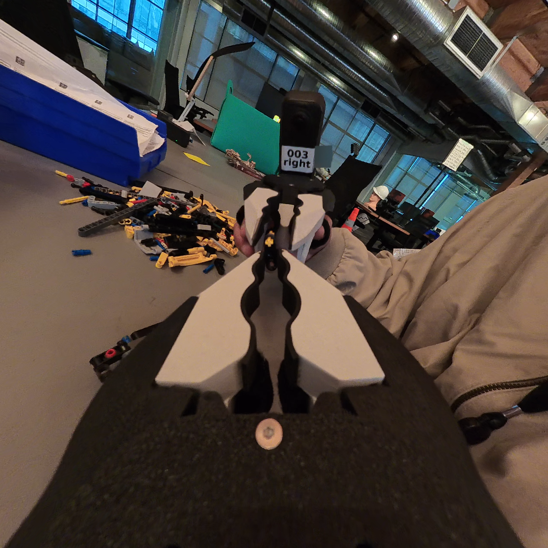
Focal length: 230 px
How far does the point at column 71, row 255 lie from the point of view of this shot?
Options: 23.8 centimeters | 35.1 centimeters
23.8 centimeters
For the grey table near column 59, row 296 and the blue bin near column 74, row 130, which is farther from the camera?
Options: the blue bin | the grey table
the blue bin
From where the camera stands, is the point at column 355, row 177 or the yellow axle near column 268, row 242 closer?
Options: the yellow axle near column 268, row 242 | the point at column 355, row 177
the yellow axle near column 268, row 242
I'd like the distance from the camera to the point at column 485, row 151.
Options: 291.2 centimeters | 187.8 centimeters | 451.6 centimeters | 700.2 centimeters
451.6 centimeters
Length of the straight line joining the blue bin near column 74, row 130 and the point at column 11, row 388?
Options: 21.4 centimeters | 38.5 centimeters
38.5 centimeters
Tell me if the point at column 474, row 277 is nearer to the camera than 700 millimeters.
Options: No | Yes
Yes
